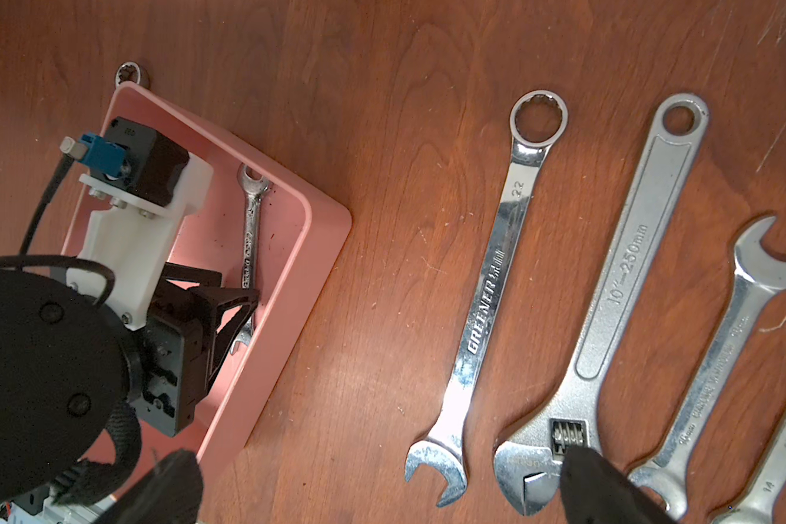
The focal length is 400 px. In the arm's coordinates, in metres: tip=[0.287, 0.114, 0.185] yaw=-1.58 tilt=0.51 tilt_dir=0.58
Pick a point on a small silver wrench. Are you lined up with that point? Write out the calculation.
Small silver wrench: pixel (251, 232)
Spot straight below the gripper: (469, 325)
Offset right in the image ≈ -0.169 m
Offset up in the image ≈ 0.055 m
Image right, in the arm's axes = (cos(yaw), sin(yaw)) = (cos(-1.58), sin(-1.58)) = (-0.009, -1.000)
Image up, in the arm's axes = (-sin(yaw), cos(yaw)) = (1.000, -0.009)
Move = offset right · image right + offset up · image up = -0.169 · (-0.009, -1.000) + 0.055 · (1.000, -0.009) = (0.057, 0.169) m
New position = tip + move = (0.287, 0.114) + (0.057, 0.169) = (0.344, 0.283) m
Length of the move = √(0.057² + 0.169²) = 0.178 m
Lined up (within 0.02 m)? 0.178 ≥ 0.02, so no
